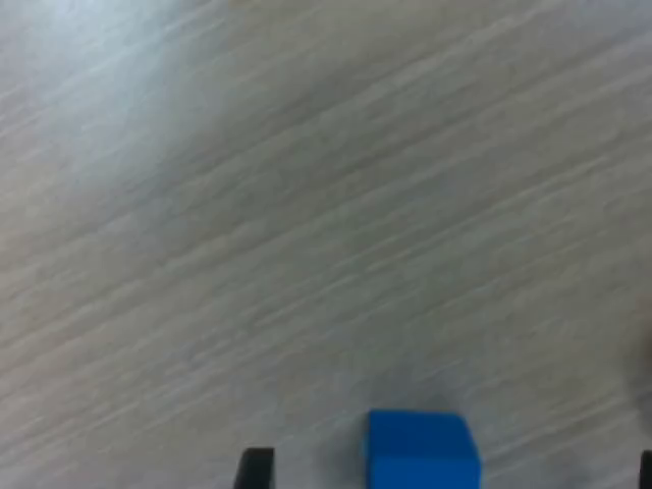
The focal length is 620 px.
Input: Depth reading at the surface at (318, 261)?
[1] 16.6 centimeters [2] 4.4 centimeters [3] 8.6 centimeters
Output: [1]
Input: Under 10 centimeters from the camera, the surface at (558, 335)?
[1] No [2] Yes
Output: [1]
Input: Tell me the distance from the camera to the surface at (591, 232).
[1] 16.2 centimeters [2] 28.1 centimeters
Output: [1]
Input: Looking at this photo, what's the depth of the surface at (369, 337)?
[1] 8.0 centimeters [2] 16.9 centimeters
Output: [2]
